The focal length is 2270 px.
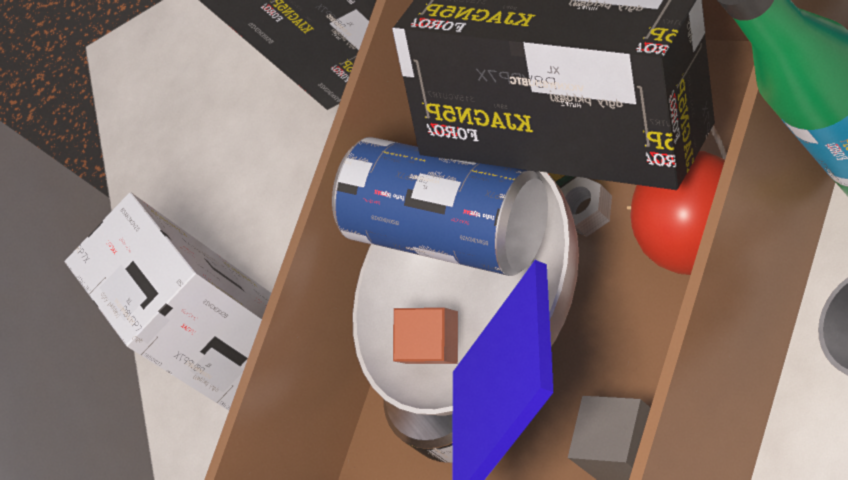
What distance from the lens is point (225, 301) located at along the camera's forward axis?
4.721 ft

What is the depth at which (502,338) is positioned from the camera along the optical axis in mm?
1327

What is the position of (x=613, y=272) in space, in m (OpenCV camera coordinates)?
(0.122, 0.021, 1.455)

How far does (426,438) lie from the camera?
1.431 m

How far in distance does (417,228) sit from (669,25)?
0.206 metres

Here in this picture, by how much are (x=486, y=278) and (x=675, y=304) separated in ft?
0.401

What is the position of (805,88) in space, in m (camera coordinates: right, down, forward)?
(0.211, -0.084, 1.255)

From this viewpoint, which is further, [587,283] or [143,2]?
[143,2]

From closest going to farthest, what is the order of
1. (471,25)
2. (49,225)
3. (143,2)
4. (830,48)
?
(830,48) → (471,25) → (49,225) → (143,2)

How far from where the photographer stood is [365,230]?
141.4 centimetres

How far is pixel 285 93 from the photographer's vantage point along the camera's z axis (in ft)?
5.527

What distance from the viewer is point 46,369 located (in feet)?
5.798

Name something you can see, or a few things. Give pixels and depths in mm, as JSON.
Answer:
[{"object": "tile", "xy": [502, 378], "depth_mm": 1304}, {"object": "can", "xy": [440, 206], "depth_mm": 1380}]

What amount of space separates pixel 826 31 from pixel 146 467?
31.15 inches

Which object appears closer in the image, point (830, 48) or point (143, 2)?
point (830, 48)

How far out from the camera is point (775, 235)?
1.342 metres

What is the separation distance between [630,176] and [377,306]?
0.212 m

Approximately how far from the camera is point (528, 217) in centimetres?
139.0
